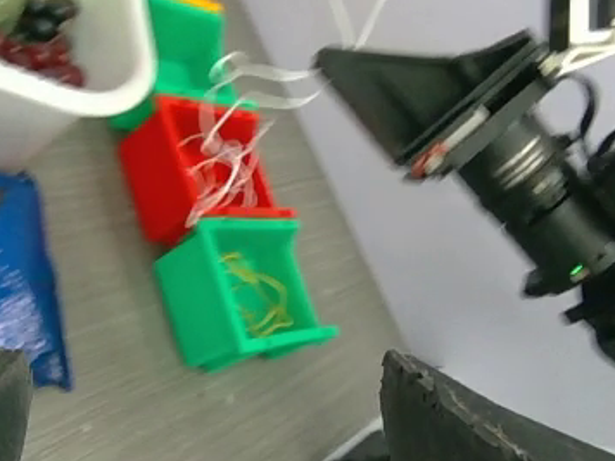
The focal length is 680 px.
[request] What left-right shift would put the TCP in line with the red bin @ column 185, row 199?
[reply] The left/right gap between the gripper fingers and the red bin @ column 185, row 199 measures 2.2 cm to the left.
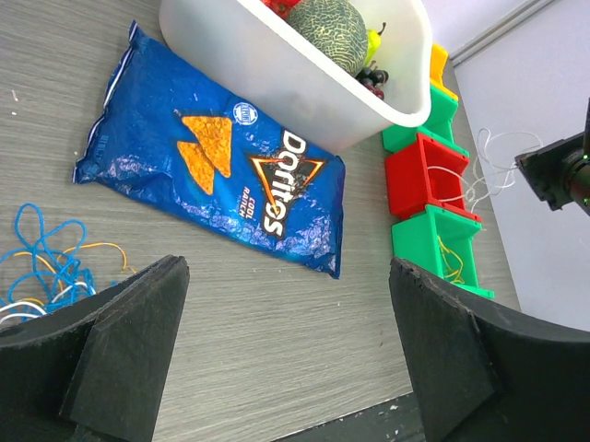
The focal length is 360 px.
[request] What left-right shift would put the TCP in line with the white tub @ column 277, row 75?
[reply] The left/right gap between the gripper fingers and the white tub @ column 277, row 75 measures 1.3 cm to the left.
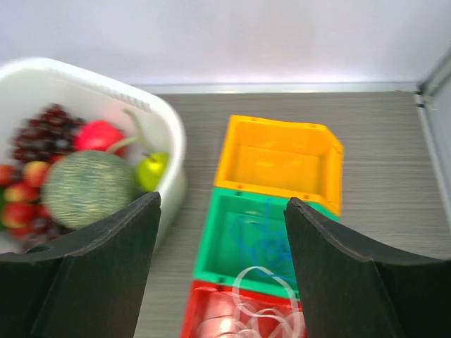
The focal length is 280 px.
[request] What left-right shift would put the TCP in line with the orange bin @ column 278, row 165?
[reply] The left/right gap between the gripper fingers and the orange bin @ column 278, row 165 measures 9.0 cm to the right.
